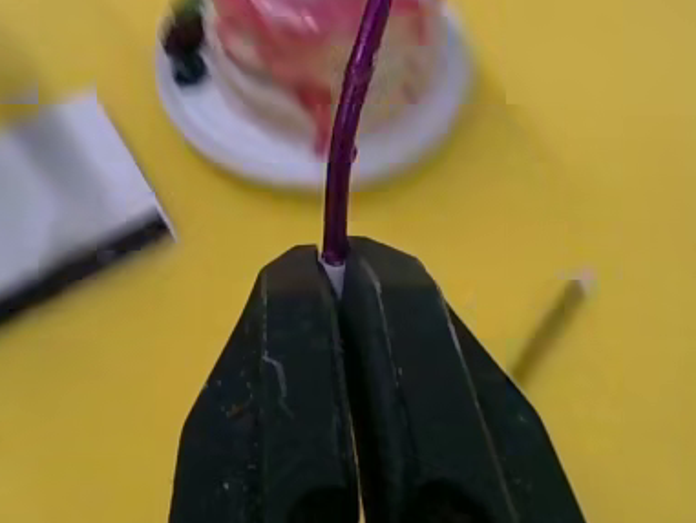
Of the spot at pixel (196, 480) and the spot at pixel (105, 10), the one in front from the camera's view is the spot at pixel (196, 480).
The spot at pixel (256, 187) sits 10 inches from the camera.
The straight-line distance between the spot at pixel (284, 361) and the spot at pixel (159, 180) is 8 inches.
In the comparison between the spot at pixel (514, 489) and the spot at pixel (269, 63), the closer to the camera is the spot at pixel (514, 489).
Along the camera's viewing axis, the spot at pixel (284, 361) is 3 inches out.
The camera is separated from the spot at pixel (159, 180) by 10 inches.
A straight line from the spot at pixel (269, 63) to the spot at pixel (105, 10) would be 5 inches long.
